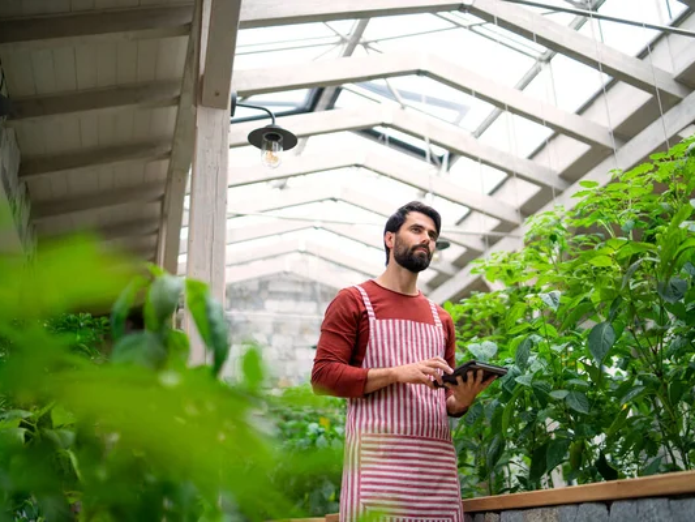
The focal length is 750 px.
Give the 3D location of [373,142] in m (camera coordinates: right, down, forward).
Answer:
(0.33, -1.48, 9.38)

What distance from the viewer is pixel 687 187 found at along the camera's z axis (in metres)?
1.99

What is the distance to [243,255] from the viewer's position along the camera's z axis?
39.2ft

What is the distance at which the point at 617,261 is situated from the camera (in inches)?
78.9

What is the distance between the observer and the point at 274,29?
6884 mm

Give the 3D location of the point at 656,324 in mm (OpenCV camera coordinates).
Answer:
(800, 164, 1930)

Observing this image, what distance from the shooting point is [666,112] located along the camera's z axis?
20.3 feet

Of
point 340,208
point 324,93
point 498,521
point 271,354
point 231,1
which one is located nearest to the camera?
point 271,354

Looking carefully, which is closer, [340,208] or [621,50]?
[621,50]

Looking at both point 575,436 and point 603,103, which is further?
point 603,103

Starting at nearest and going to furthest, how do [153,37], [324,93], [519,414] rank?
[519,414] → [153,37] → [324,93]

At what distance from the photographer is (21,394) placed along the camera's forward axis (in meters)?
0.27

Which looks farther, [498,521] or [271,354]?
[498,521]

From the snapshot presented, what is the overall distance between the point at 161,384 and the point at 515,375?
2056 millimetres

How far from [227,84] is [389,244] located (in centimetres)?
220

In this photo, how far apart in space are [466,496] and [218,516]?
2678 mm

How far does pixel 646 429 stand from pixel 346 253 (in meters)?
10.3

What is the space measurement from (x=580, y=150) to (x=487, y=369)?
5.93 metres

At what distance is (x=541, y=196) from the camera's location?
813 cm

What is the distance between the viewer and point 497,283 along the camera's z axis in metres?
8.59

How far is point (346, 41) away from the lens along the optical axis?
23.6ft

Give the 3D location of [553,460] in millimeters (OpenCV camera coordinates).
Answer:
(570, 551, 2068)

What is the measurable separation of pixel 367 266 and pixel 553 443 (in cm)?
1010
